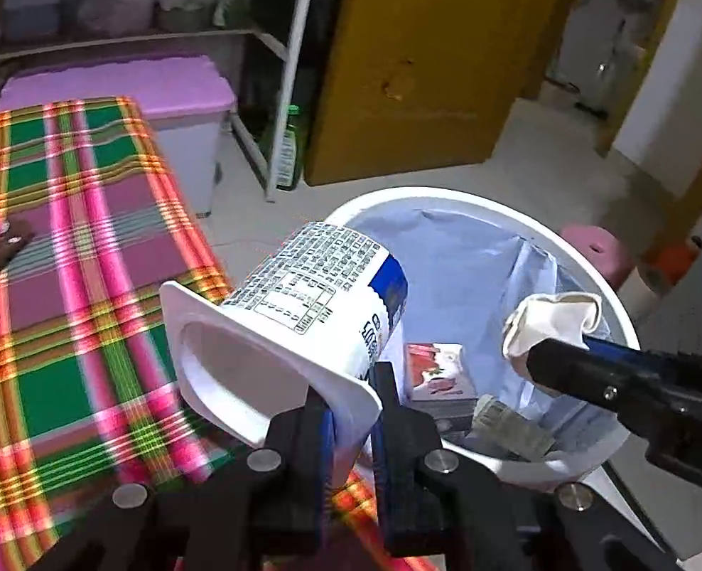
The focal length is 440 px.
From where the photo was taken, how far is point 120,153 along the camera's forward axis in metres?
0.301

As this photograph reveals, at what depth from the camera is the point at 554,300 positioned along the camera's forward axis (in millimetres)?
178

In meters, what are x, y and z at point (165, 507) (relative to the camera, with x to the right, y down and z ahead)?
(-0.034, 0.041, 0.068)

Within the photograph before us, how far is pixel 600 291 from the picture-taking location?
307mm

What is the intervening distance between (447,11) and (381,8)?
0.752 feet

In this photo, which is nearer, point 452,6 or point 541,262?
point 541,262

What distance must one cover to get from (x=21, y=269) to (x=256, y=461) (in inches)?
8.68

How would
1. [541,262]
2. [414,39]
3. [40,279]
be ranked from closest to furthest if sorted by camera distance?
[40,279], [541,262], [414,39]

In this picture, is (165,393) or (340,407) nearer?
(340,407)

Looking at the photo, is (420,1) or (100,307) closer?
(100,307)

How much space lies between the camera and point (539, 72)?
8.031ft

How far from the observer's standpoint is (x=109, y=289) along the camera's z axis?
0.705 ft

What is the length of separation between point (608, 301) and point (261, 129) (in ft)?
3.629

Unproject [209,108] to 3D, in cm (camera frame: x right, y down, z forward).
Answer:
(-28.7, -35.3, 79.7)

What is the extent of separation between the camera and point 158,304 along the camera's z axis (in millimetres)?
217

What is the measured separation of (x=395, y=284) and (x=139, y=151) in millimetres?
270

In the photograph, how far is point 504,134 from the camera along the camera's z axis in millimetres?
1917

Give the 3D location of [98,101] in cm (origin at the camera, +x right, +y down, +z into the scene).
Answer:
(-24.6, -17.5, 34.5)

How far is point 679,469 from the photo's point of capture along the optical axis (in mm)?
81

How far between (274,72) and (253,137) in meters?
0.230

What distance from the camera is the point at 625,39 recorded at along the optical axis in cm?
264.4

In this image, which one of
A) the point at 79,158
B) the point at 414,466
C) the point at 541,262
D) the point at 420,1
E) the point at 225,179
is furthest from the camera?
the point at 225,179

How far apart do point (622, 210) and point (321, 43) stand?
154.7 cm
